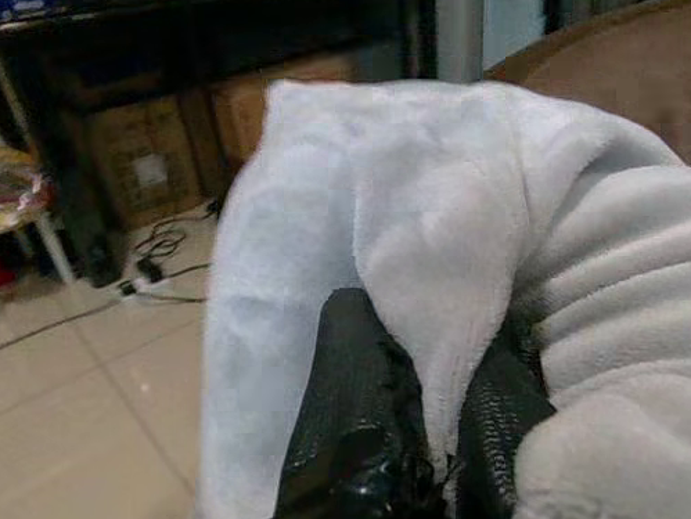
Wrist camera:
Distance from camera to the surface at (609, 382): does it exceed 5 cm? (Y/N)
Y

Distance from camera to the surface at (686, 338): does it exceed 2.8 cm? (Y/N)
Y

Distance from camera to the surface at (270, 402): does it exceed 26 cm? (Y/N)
N

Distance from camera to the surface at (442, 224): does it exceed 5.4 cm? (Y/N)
Y

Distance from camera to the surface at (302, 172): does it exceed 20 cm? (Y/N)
N

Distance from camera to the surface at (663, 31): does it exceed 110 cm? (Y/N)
N

